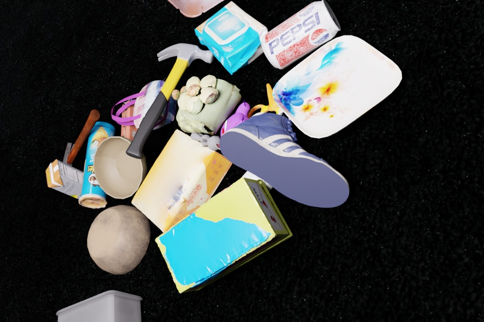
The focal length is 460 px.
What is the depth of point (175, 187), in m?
0.929
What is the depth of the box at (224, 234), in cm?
82.3
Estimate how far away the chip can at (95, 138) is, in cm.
120.8
